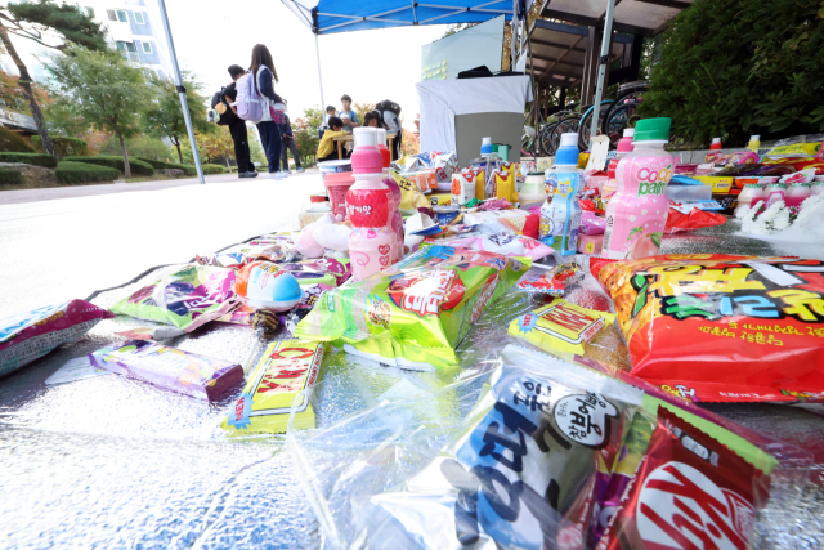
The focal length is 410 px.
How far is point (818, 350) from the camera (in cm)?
64.9
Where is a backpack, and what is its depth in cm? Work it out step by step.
Pixel: (249, 99)
Opposite edges: (245, 75), (251, 121)
Size in pixels = √((251 − 245)² + (121 − 75)²) = 46 px
True size ≈ 51.5 cm
Depth = focal length × true size / size in pixels = 410 × 51.5 / 46 = 459.0 cm
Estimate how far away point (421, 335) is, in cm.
83.2
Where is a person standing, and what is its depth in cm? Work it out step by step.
Pixel: (268, 107)
Opposite edges: (260, 44), (277, 178)
Size in pixels = √((277 − 260)² + (178 − 44)²) = 135 px
True size ≈ 156.3 cm
Depth = focal length × true size / size in pixels = 410 × 156.3 / 135 = 474.7 cm
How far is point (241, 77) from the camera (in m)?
4.505
